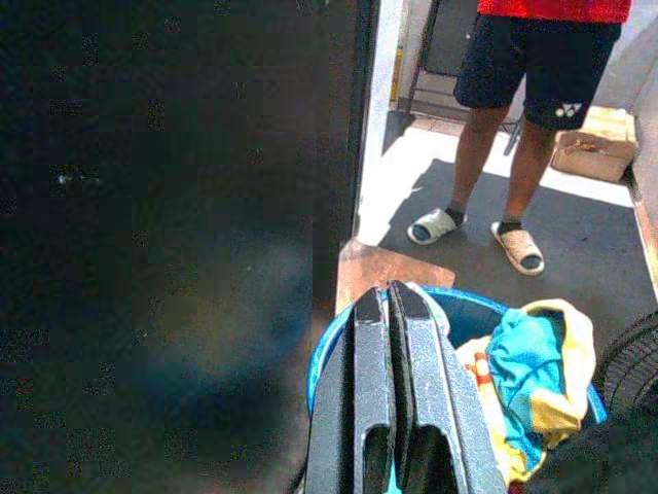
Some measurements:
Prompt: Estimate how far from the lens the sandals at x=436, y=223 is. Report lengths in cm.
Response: 155.5 centimeters

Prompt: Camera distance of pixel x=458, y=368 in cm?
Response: 7.8 centimeters

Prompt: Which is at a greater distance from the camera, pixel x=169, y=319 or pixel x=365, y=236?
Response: pixel x=365, y=236

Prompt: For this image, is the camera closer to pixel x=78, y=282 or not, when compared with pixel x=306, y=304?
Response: yes

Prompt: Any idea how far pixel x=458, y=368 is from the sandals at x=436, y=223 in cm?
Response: 152.7 centimeters

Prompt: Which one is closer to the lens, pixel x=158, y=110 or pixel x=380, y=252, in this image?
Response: pixel x=158, y=110

